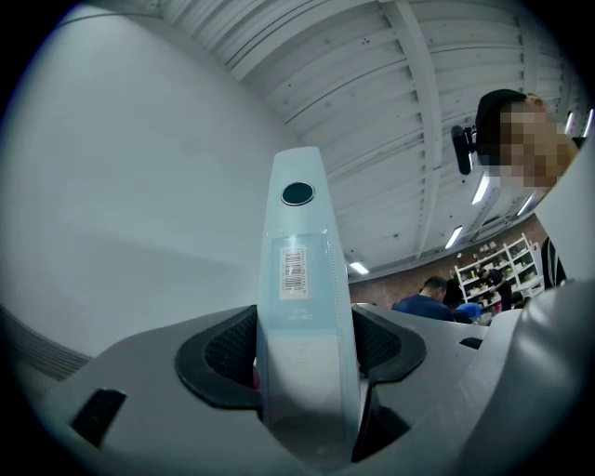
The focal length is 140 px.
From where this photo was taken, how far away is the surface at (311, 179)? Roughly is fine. The camera is 11 cm from the surface at (311, 179).
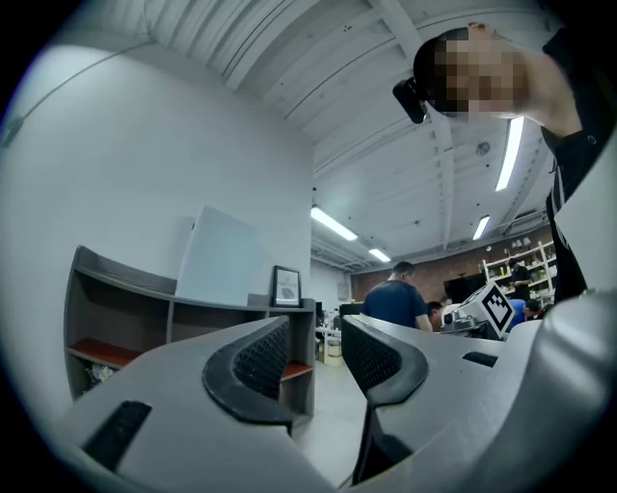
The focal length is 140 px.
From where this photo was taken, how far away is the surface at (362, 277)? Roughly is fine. The camera is 521 cm from the surface at (362, 277).
